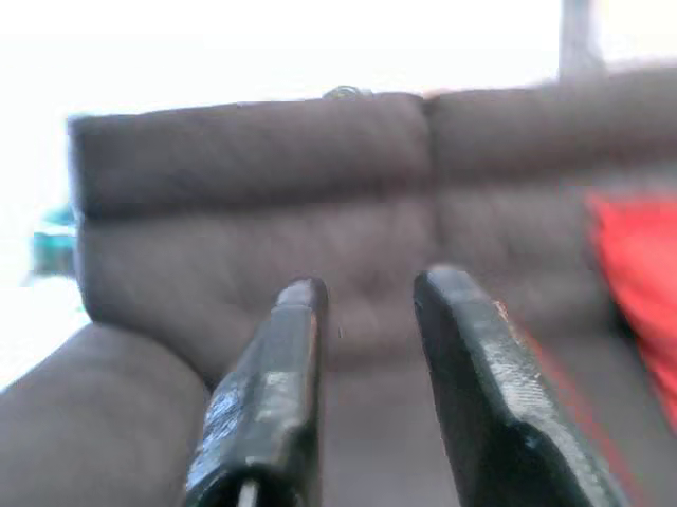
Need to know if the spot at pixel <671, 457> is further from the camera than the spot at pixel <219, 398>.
Yes.
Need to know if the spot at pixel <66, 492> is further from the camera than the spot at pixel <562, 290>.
No.
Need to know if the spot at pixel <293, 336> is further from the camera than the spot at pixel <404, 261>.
No.
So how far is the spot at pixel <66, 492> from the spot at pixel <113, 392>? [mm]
163
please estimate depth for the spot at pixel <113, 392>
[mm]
569
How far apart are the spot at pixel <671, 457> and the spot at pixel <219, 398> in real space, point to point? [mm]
633
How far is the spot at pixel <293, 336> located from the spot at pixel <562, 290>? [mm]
881
